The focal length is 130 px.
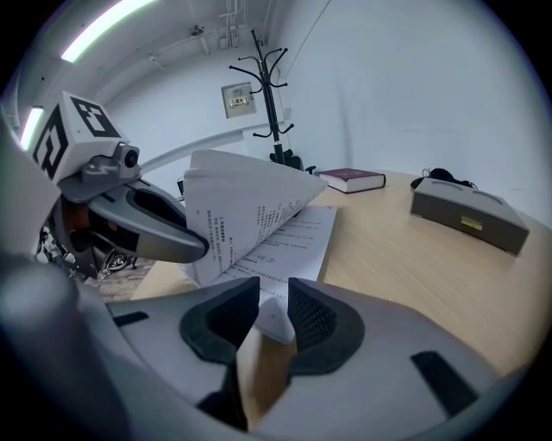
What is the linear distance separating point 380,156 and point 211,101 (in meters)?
2.244

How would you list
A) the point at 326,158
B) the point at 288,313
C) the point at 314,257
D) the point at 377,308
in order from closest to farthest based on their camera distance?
1. the point at 377,308
2. the point at 288,313
3. the point at 314,257
4. the point at 326,158

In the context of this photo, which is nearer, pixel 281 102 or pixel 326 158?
pixel 326 158

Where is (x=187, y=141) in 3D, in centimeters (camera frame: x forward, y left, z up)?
(159.7, 133.0, 113.5)

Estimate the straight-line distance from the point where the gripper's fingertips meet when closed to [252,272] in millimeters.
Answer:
46

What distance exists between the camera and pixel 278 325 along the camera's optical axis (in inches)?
3.42

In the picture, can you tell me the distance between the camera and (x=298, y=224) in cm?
22.8

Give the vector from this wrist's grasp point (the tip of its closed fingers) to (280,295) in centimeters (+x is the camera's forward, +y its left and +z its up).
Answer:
(0.4, -1.2, -2.2)

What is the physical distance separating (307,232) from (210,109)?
2.305 meters

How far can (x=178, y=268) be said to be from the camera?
177 mm

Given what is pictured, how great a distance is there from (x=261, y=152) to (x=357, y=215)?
6.455 feet

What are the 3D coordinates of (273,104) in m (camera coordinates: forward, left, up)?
(0.620, 0.008, 0.650)

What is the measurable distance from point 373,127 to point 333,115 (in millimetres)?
417

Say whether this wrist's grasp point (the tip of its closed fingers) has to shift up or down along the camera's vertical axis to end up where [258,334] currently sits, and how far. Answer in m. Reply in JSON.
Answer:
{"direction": "down", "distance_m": 0.044}

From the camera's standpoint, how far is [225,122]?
1.612m

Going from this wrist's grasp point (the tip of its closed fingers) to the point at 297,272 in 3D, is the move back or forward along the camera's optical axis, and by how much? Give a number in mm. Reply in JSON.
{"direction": "forward", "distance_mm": 26}

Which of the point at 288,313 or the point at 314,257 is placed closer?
the point at 288,313

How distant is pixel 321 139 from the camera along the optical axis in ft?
3.736

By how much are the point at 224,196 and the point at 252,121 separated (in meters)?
2.113

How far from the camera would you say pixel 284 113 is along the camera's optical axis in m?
1.678

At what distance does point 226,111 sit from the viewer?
1.556 metres

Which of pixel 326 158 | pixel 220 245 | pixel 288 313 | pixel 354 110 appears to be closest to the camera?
pixel 288 313

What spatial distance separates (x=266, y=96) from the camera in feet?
1.959

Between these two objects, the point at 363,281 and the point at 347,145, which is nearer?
the point at 363,281

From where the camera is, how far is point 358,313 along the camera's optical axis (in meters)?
0.051

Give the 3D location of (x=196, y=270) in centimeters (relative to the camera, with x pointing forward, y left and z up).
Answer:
(11.7, 8.2, -5.7)

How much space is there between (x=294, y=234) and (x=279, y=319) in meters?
0.127
